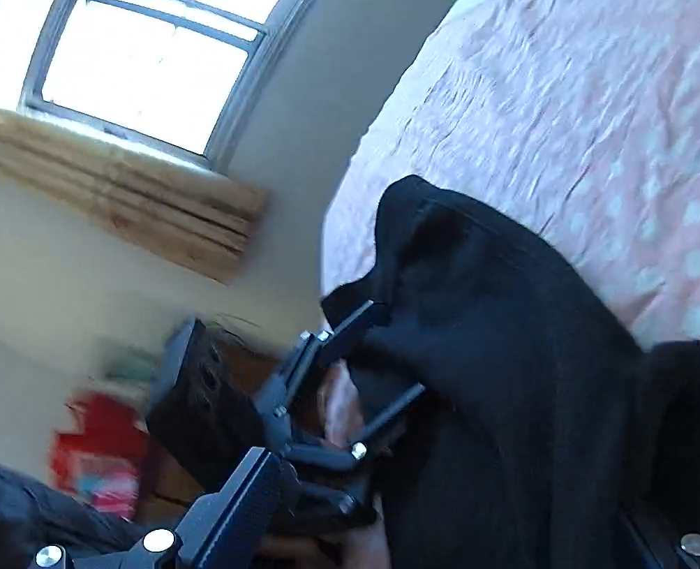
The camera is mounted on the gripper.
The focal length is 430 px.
(1) Looking at this photo, what's the depth of the spot at pixel <203, 308> (m)?
Solution: 1.60 m
(2) Do you think the spot at pixel <169, 61> or the spot at pixel <470, 51> is closer to the camera?
Solution: the spot at pixel <470, 51>
(3) Tell me the distance between the camera and the spot at pixel <160, 49>. [m]
Solution: 1.27 m
(4) Which one is closer up, the spot at pixel <123, 345> or the spot at pixel <225, 51>?
Solution: the spot at pixel <225, 51>
(5) Guess how far the spot at pixel <688, 344> is from the lens. [m]
Solution: 0.08 m
